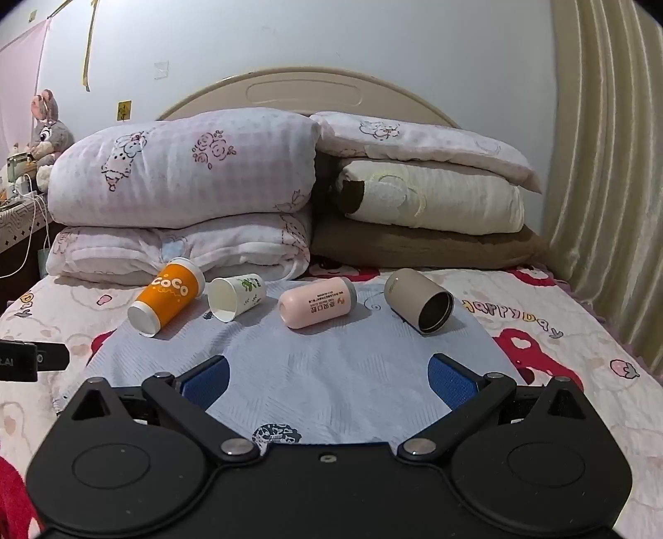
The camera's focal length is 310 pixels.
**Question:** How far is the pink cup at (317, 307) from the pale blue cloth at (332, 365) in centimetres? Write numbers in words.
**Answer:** nine centimetres

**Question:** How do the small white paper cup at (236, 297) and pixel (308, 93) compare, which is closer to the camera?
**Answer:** the small white paper cup at (236, 297)

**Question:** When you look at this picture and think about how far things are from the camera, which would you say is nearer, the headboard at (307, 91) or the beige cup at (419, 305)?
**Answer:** the beige cup

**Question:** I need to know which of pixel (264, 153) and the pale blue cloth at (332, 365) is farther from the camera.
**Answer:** pixel (264, 153)

